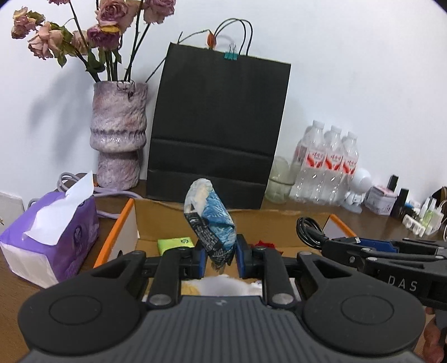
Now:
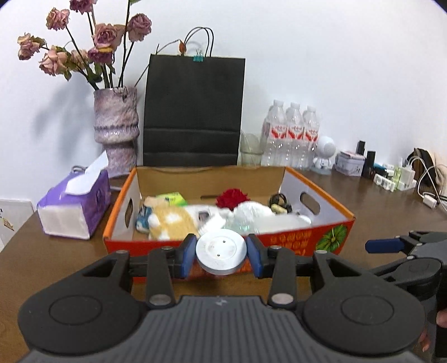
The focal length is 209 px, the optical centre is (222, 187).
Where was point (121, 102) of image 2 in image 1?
[126, 100]
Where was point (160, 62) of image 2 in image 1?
[181, 55]
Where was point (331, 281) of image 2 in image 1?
on the gripper
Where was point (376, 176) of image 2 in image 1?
[406, 217]
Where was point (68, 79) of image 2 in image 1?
[62, 65]
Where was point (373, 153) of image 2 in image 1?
[406, 191]
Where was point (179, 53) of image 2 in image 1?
[207, 46]
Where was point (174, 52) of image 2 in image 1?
[201, 45]
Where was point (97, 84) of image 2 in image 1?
[98, 74]
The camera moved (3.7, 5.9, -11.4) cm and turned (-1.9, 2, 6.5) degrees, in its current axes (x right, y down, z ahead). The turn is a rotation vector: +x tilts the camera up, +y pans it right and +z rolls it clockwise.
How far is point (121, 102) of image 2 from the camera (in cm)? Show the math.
Match in image 1: (126, 100)
Lens distortion: too large to triangulate
Depth ≈ 45.6 cm
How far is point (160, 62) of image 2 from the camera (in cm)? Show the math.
Match in image 1: (181, 55)
Lens distortion: too large to triangulate
Depth ≈ 44.4 cm
